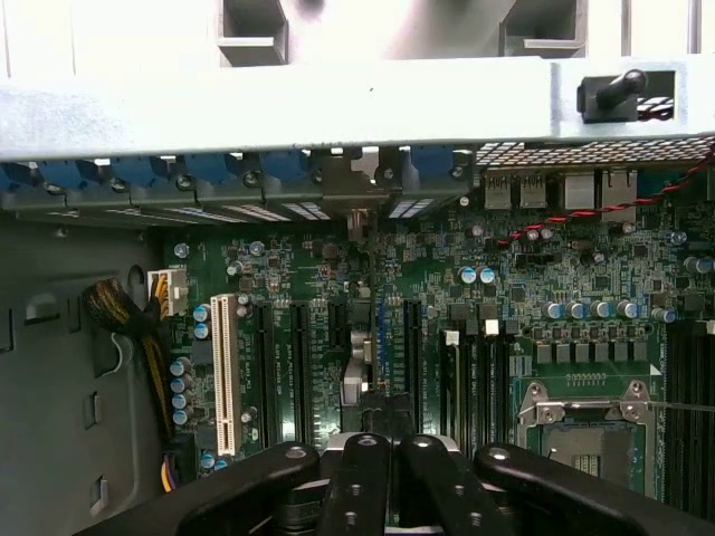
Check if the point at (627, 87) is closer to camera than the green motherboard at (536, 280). Yep.
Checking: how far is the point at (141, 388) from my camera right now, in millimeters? About 226 mm from the camera.
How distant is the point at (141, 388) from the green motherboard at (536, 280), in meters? I get 0.216 m.
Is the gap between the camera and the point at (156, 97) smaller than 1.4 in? Nope.
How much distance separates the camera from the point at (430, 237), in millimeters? That's 237 mm.
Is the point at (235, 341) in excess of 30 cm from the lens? Nope.
